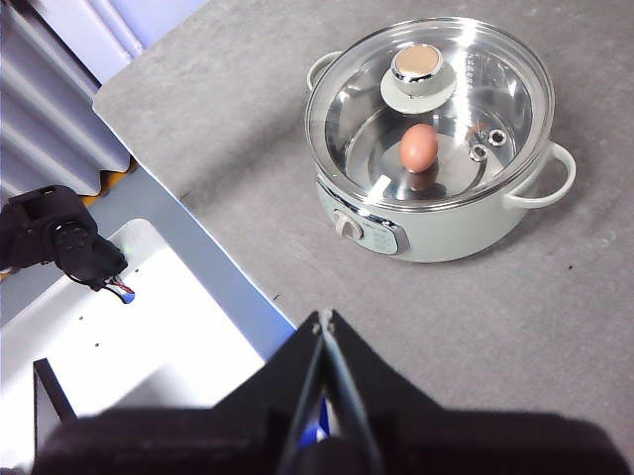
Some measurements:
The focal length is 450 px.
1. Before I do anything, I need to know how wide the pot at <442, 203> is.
22.8 centimetres
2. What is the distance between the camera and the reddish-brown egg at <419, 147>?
47.7 centimetres
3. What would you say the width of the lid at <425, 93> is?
23.6 centimetres
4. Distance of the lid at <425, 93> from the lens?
40.5 centimetres
